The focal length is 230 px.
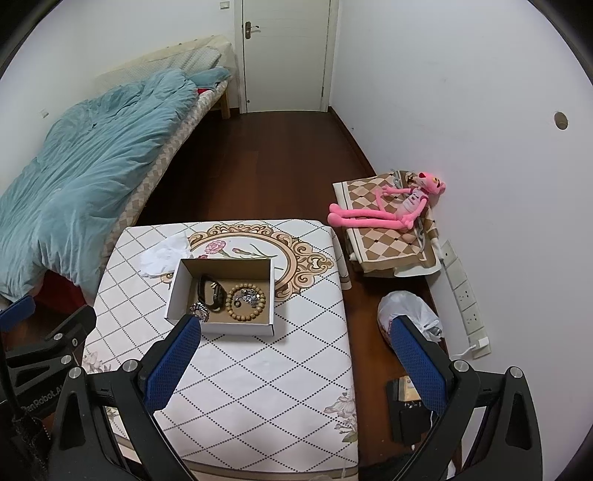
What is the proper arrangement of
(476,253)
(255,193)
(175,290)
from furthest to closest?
(255,193), (476,253), (175,290)

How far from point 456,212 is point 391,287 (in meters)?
0.43

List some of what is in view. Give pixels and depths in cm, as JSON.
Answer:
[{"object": "power strip", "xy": [465, 300], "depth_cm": 61.1}, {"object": "pink plush toy", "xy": [413, 202], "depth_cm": 77.1}, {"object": "black watch", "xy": [211, 292], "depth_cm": 42.4}, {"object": "crumpled white tissue", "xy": [165, 255], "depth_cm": 46.2}, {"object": "open cardboard box", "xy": [178, 285], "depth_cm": 37.3}, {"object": "plastic bag", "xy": [408, 309], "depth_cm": 73.2}]

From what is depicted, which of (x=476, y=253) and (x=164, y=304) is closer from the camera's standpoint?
(x=164, y=304)

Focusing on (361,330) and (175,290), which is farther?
(361,330)

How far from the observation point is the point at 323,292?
1.433 feet

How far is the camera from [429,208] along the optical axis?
0.80 metres

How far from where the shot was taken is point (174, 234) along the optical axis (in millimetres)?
489

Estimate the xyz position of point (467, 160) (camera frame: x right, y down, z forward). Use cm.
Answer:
(56.6, -29.9, 54.4)

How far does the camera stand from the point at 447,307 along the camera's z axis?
0.71 metres

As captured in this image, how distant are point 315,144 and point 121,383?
6.044 feet

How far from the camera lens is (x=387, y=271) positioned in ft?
2.53

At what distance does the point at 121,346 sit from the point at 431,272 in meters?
0.97

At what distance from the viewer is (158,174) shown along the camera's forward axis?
73.0 cm

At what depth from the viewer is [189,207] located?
1183mm

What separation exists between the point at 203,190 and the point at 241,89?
137.3 cm

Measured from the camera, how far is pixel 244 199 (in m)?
1.23

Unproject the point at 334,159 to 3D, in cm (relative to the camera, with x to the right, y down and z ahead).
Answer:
(28.3, -66.4, 152.7)
